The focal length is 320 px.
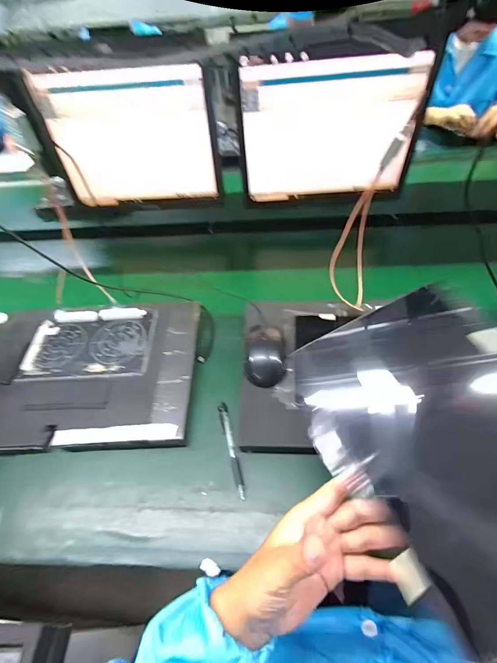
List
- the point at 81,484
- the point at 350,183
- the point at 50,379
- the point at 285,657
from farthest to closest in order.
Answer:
1. the point at 350,183
2. the point at 50,379
3. the point at 81,484
4. the point at 285,657

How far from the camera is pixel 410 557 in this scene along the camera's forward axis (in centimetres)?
23.5

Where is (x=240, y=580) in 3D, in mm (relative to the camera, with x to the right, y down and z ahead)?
(-7, 211, 270)

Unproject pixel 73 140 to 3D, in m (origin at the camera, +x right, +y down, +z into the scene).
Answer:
(-0.363, -0.395, 0.677)

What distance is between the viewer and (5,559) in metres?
0.378

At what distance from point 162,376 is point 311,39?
465 millimetres

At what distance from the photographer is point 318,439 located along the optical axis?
297 millimetres

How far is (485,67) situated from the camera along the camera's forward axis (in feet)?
3.564

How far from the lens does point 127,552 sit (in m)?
0.379

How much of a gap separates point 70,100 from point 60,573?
109.0cm

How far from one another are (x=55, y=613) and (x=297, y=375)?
0.874 meters

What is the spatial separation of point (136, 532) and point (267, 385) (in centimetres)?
24.8

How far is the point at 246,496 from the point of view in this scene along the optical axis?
407mm

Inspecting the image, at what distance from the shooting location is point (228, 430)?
1.518ft

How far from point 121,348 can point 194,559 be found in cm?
32.2

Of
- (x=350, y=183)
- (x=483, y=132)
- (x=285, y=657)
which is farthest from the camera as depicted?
(x=483, y=132)

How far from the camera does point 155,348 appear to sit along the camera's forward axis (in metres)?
0.532

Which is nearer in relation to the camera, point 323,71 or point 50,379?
point 50,379

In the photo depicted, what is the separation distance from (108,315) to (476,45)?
1.387 meters

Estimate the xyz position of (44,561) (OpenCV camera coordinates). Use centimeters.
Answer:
(-23.9, 26.9, 37.7)

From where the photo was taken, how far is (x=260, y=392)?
1.563ft

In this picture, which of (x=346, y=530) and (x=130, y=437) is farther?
(x=130, y=437)

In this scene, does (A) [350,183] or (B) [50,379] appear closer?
(B) [50,379]
